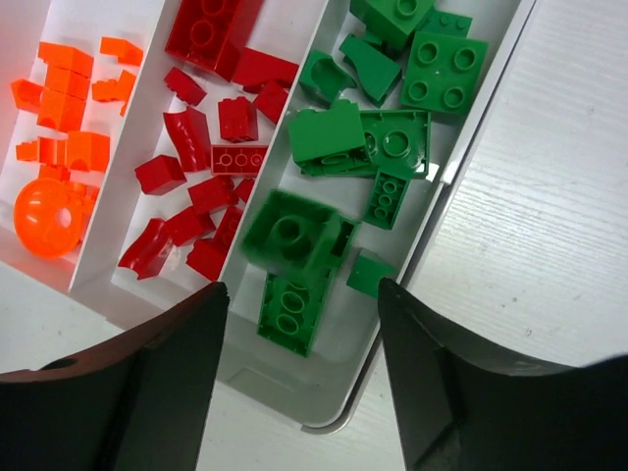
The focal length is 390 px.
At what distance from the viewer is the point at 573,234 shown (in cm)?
19.6

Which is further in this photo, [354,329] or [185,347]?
[354,329]

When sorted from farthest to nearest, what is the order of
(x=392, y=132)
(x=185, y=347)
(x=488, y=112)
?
(x=392, y=132) → (x=488, y=112) → (x=185, y=347)

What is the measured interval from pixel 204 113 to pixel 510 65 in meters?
0.157

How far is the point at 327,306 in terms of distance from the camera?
21.6 centimetres

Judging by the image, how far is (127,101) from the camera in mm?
216

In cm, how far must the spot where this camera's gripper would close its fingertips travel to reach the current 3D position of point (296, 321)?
5.6

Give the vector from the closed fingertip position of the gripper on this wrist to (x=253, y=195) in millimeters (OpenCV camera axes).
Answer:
(-25, -40, 39)

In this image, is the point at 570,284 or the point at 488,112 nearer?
the point at 488,112

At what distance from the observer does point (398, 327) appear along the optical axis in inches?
4.18

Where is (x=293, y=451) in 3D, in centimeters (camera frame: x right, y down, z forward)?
(-1.3, 12.8, 23.1)

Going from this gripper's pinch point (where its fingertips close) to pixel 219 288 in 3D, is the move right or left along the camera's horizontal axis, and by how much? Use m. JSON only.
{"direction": "left", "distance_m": 0.028}

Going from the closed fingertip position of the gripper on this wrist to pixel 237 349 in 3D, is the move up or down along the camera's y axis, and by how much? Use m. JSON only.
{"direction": "down", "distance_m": 0.046}

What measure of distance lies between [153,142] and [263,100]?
7.6 cm

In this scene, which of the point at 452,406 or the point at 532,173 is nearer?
the point at 452,406

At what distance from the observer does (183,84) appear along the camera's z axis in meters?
0.208

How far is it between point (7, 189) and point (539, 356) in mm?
339

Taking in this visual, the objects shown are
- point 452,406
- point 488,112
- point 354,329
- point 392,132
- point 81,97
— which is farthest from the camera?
point 81,97

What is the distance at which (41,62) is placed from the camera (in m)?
0.241

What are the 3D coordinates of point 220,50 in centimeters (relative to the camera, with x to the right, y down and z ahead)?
(-4.8, -9.4, 19.3)

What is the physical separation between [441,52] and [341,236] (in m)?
0.093

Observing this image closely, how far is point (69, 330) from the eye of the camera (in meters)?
0.255

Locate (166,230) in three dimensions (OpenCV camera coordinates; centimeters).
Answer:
(-8.6, -0.5, 22.3)

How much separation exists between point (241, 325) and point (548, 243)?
17.2cm

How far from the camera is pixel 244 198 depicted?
21.2cm

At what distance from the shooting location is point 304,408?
0.194 m

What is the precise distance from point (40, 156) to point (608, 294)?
0.329 meters
